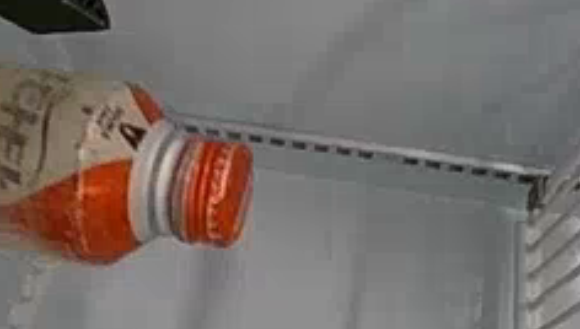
How far off is the surface at (485, 99) from the surface at (101, 104)?
19 cm
Camera-to-surface at (455, 153) range?
31 cm
Tell me the distance from the camera to the surface at (337, 322).
31 cm
